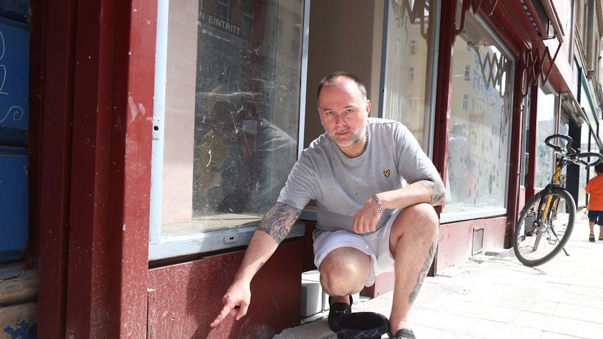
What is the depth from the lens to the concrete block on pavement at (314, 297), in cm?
293.6
